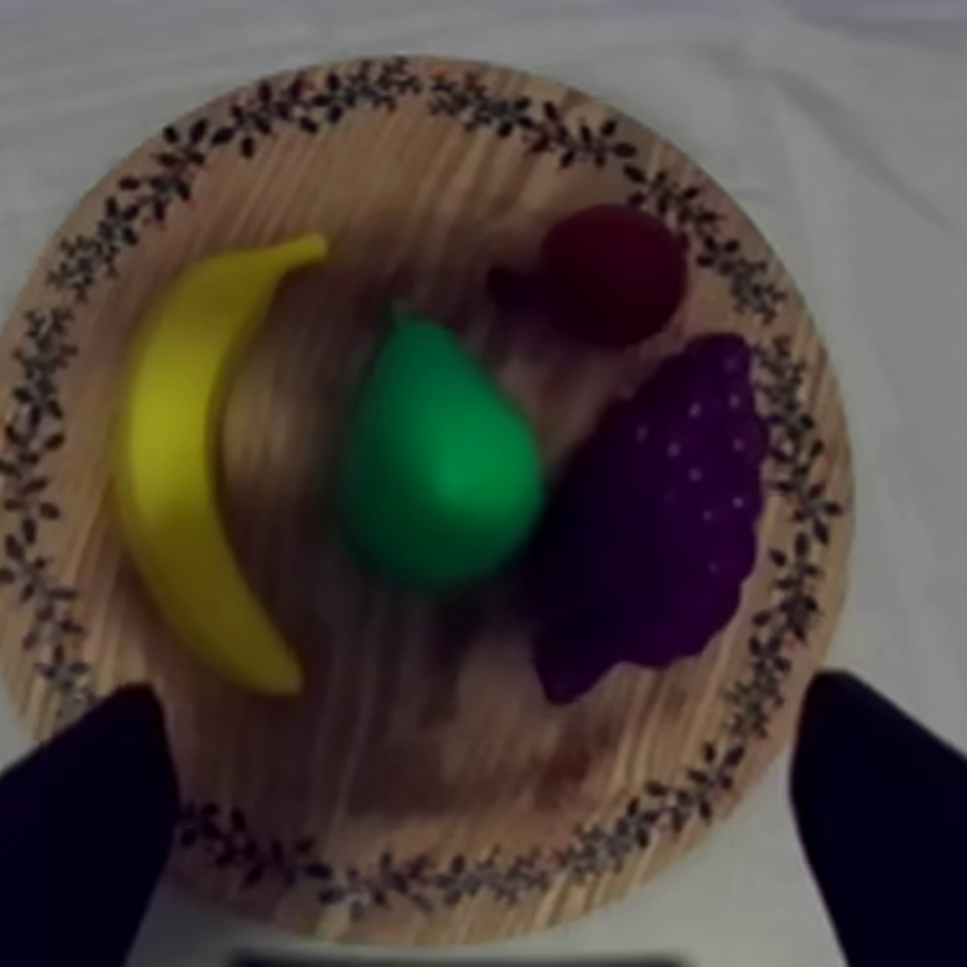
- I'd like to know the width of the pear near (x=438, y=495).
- about 5.9 cm
